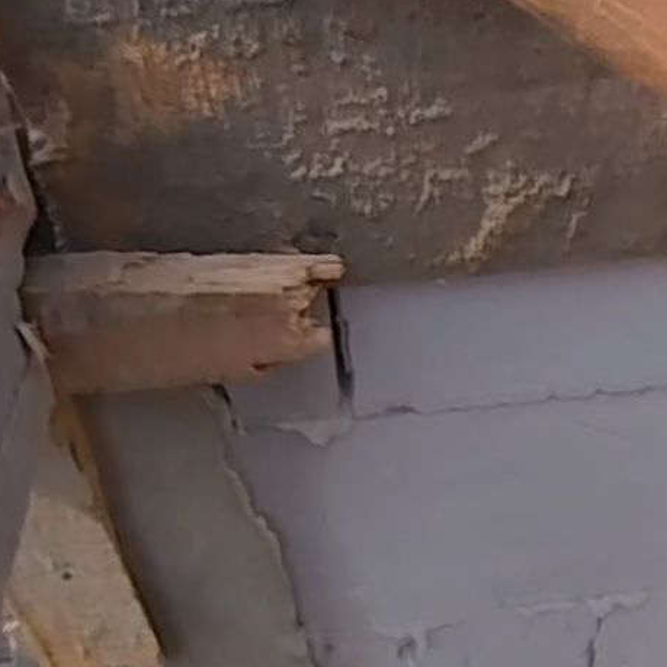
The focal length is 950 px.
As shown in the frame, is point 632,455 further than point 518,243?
Yes

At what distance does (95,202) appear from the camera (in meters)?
0.427

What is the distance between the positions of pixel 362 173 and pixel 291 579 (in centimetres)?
30.8

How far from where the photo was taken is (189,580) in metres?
0.599

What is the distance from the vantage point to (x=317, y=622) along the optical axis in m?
0.651

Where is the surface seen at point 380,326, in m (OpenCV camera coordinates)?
(0.024, -0.004, 0.492)

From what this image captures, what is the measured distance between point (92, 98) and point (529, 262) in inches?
8.05

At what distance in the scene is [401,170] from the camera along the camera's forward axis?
417mm

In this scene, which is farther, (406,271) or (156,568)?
(156,568)

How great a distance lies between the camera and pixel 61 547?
55.6 cm

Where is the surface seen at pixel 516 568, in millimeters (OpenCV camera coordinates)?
(126, 162, 636)

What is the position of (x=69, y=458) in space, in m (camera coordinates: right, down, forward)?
(-0.140, 0.067, 0.517)

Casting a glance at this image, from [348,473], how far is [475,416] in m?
0.085

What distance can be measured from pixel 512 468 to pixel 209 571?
20.1cm

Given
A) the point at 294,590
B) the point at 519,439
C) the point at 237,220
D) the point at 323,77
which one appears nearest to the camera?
the point at 323,77

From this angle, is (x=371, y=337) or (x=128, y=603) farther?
(x=128, y=603)

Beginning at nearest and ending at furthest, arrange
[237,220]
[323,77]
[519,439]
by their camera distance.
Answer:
[323,77]
[237,220]
[519,439]

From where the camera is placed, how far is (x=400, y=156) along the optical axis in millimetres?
413

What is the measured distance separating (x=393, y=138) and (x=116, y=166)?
0.381 ft

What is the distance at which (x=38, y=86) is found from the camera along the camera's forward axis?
0.393 metres

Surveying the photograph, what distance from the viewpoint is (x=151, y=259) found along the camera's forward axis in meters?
0.420

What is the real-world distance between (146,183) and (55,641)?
33.4 cm

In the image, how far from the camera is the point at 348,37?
0.380 m
